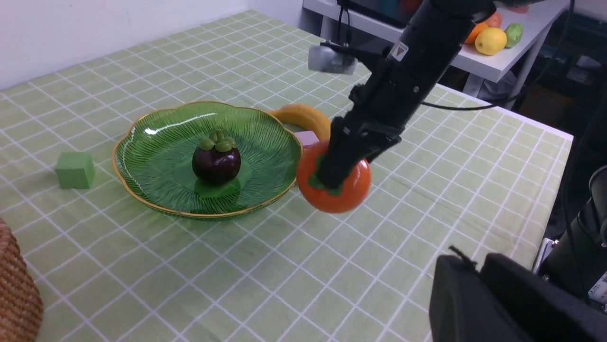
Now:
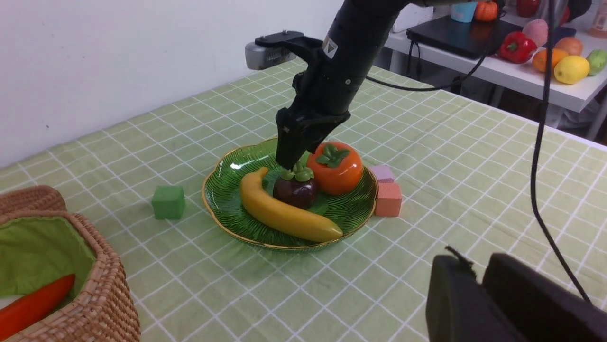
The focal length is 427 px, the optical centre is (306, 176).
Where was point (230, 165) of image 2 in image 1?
[145, 130]
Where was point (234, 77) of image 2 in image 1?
[152, 36]
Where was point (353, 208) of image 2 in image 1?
[277, 174]
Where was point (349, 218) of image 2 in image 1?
[273, 185]
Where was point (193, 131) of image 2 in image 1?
[105, 93]
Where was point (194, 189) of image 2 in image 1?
[105, 156]
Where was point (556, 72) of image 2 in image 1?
[476, 43]
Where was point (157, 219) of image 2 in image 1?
[62, 188]
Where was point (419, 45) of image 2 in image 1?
[348, 12]
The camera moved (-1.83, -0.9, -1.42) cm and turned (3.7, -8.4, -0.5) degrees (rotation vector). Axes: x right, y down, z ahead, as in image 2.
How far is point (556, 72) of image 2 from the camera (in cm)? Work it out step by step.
In image 1: (476, 43)
Lens distortion: small
With the camera's turn undone = (476, 43) rotated by (-3.7, 8.4, 0.5) degrees = (551, 66)
Parallax in y = 66 - 72 = -6 px, too small to triangulate
Depth ≈ 99.8 cm
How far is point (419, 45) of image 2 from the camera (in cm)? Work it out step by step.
In image 1: (348, 12)
Lens distortion: small
With the camera's turn undone = (348, 12) rotated by (-3.7, 8.4, 0.5) degrees = (412, 40)
Parallax in x = 412 - 419 = -7 px, too small to triangulate
Depth ≈ 113.9 cm
